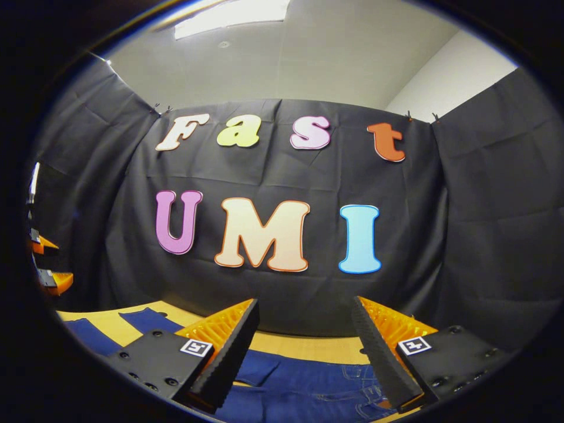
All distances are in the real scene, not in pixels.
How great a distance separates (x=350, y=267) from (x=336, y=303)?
16.9 centimetres

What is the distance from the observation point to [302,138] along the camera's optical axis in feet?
2.723

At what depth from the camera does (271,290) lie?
0.648 m

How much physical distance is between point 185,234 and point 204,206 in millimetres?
162

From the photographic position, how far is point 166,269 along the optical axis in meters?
0.729

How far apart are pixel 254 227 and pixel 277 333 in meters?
0.510

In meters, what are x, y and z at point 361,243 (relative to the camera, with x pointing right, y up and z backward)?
(0.288, -0.134, -0.642)

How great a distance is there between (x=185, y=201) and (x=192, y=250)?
24.8cm

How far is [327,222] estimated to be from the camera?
2.245ft

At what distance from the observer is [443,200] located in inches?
25.65

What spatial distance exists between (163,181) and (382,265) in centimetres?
110.1

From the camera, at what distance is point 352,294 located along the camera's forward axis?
1.996 feet

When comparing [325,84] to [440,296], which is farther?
[325,84]

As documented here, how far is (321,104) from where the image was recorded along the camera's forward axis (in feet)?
2.979

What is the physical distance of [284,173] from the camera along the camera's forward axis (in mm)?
771

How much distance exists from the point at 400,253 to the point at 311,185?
47.4cm

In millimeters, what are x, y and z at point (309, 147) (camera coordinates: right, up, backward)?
(117, 334, -810)

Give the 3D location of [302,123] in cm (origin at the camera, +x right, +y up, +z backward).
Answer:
(9.3, 51.1, -86.9)

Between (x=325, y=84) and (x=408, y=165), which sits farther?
(x=325, y=84)

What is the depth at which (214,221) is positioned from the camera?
0.745 meters

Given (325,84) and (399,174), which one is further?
(325,84)
